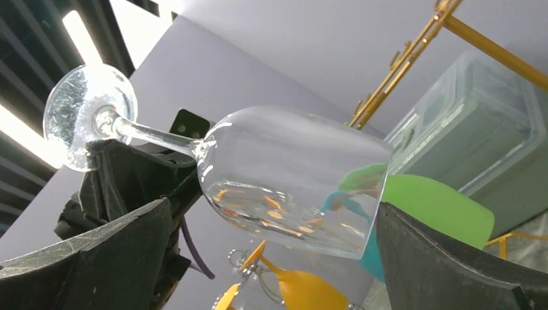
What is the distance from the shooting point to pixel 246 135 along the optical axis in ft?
0.538

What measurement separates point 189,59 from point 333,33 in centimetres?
45.6

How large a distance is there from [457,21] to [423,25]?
15.87 inches

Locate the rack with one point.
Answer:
[418,41]

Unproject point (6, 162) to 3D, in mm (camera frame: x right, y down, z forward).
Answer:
(-2024, 56, 2658)

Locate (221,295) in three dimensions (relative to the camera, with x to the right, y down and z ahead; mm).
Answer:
(-134, 357, 875)

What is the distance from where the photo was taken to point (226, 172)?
0.531 ft

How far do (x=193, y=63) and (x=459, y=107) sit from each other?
2.539 ft

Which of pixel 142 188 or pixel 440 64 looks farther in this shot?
pixel 440 64

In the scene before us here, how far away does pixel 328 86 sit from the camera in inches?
38.71

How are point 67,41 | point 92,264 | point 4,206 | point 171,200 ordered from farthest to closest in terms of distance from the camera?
point 4,206
point 67,41
point 171,200
point 92,264

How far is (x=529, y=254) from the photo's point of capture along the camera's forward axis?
0.486m

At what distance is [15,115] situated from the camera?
241.7 centimetres

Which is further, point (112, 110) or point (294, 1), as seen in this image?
point (294, 1)

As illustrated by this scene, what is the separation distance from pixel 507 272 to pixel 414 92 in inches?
31.54

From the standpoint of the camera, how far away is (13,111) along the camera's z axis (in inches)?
94.09

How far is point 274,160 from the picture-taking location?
15.8cm

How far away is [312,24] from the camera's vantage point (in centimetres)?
80.4
